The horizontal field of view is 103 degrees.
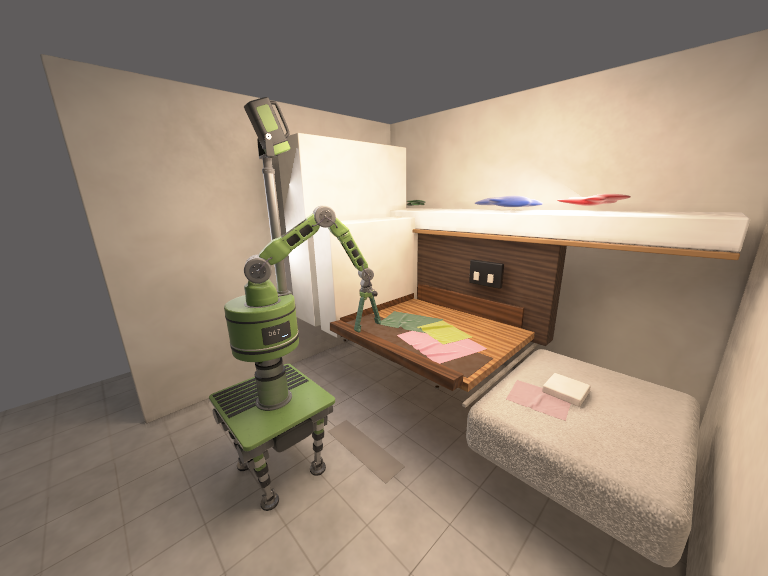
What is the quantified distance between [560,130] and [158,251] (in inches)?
120.42

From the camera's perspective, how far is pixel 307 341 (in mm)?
3213

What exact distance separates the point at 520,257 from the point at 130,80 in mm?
2739

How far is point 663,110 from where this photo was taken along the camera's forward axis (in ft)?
6.193

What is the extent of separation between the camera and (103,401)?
2616 millimetres

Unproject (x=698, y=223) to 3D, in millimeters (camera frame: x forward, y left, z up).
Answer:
(1424, -1456, 299)

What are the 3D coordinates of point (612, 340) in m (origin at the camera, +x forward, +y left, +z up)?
(2.337, -1.736, -0.399)

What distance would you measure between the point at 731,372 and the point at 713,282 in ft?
2.097

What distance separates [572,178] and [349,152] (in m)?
1.698

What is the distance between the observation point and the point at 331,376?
291.2 centimetres

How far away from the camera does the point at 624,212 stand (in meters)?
1.840

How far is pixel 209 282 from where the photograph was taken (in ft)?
8.050

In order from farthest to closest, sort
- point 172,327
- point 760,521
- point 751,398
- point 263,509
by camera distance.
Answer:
point 172,327
point 263,509
point 751,398
point 760,521

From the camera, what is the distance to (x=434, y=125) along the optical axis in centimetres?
304.0

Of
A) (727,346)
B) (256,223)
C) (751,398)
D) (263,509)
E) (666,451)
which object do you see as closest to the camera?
(751,398)

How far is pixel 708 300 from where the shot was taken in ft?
6.303

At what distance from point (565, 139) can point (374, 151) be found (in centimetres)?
145.3

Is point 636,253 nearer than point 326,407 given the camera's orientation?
No

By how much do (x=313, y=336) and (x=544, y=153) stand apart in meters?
2.676

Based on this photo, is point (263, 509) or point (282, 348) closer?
point (282, 348)

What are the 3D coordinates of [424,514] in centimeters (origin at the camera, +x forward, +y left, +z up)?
(163.0, -21.5, -120.0)

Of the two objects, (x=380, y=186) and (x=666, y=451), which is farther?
(x=380, y=186)

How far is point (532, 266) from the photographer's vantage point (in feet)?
6.701
